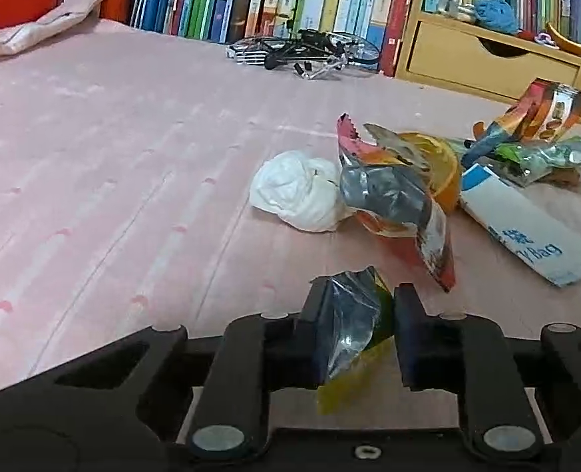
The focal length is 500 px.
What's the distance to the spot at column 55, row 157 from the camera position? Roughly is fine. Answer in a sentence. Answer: The spot at column 55, row 157 sits about 25 cm away.
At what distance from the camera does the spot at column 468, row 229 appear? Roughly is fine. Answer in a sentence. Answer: I'd estimate 26 cm.
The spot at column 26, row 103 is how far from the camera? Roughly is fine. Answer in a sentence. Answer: Its depth is about 31 cm.
